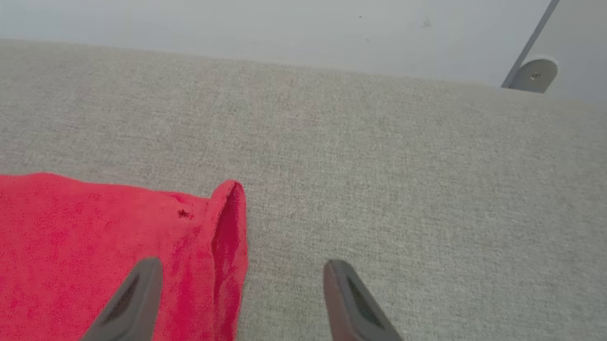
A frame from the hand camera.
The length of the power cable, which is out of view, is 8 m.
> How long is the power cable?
8 m
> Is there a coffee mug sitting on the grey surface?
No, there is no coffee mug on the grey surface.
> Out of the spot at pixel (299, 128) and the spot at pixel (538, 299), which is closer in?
The spot at pixel (538, 299), it seems.
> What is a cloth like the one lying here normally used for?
A cloth like this is normally used for wiping, cleaning or drying things.
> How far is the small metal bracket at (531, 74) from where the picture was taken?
Approximately 49.7 cm.
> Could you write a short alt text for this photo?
A folded red cloth lies on a grey textured surface, with two dark gripper fingers at the bottom edge.
